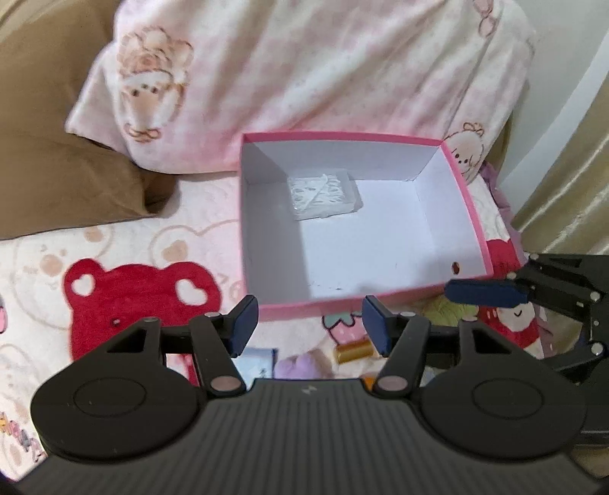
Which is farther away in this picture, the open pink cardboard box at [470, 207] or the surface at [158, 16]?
The open pink cardboard box at [470, 207].
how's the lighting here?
bright, mostly even
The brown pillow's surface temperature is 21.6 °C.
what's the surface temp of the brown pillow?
21.6 °C
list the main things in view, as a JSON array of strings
["open box", "clear plastic case", "brown pillow", "printed pink fabric", "printed bedding", "small gold cylinder", "curtain", "black gripper"]
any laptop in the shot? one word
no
